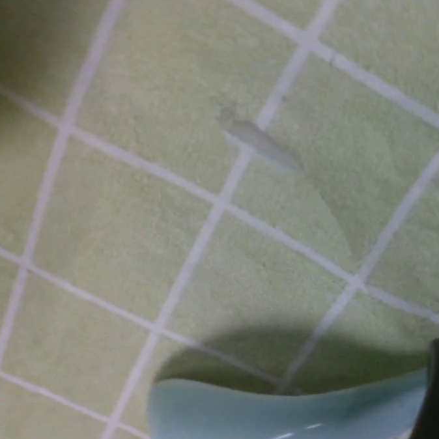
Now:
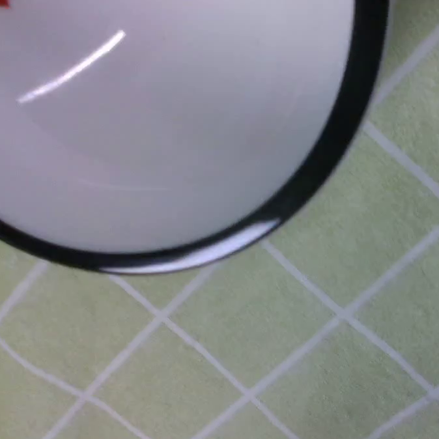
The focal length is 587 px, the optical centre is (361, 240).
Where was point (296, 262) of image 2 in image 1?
[82, 286]
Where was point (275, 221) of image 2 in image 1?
moved
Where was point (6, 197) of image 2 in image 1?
out of view
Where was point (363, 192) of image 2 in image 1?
[111, 203]
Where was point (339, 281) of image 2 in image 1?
[131, 297]
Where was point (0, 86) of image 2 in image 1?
out of view
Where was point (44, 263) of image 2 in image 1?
out of view
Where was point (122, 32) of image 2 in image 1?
out of view
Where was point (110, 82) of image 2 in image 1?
out of view
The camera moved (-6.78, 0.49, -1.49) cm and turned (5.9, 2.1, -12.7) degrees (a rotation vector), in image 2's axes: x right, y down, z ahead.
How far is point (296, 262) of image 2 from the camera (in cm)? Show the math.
Same point in image 1: (82, 286)
Lens distortion: small
Corrected for the turn = (82, 286) rotated by (-5.9, -2.1, 12.7) degrees = (43, 281)
Shift in x = 43 − 296 = -253 px
Pixels from centre = 43 − 361 = -318 px
Depth = (focal length × move right − pixels from centre × move ahead) / shift = (587 × (-6.78) − (-318) × (-1.49)) / (-253) = (-3979.86 − 473.82) / (-253) = -4453.68 / (-253) = 17.6 cm
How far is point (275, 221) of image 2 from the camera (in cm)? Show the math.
Same point in image 1: it moved, so can't triangulate
Depth ≈ 11.4 cm
